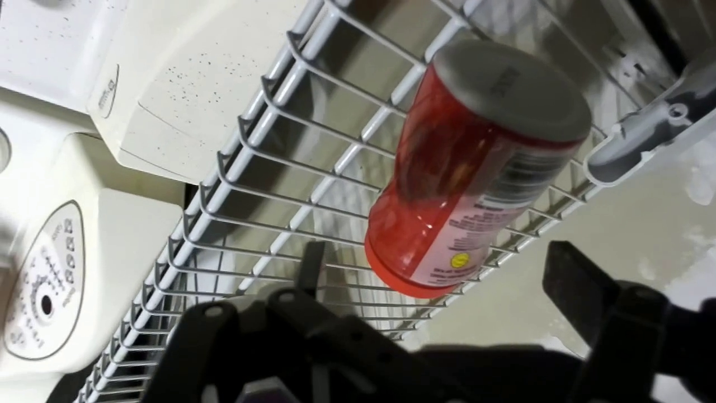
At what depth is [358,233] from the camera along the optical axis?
289mm

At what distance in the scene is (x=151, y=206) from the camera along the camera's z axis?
0.507 m

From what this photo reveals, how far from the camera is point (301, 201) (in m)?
0.239

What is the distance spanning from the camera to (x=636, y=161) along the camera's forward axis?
0.894ft

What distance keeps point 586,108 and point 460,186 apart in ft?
0.184

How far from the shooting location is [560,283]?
150 mm

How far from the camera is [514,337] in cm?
43.1

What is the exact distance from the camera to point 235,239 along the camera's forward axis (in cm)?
25.1

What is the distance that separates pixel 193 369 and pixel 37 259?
637mm

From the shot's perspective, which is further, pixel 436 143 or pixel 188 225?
pixel 188 225

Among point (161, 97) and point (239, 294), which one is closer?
point (239, 294)

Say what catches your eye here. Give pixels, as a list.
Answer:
- whitish printed label (467, 237)

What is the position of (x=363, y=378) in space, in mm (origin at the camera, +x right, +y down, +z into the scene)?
(0, 34, 81)

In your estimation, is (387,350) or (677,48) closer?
(387,350)

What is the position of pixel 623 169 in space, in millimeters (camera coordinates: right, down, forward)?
(177, -24, 276)

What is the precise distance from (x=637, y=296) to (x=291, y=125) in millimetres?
153

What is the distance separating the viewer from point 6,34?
401 millimetres

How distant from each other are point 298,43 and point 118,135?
1.164 ft
